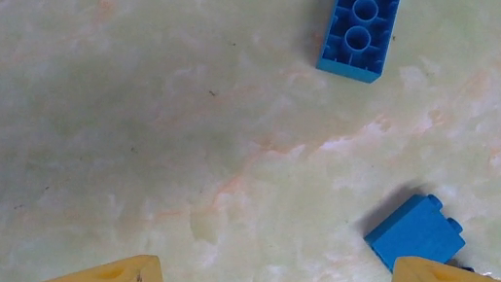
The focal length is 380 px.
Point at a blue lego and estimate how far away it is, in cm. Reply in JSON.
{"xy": [360, 30], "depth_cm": 19.5}
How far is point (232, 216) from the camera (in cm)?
20.6
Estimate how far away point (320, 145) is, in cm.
21.1
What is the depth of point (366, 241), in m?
0.206
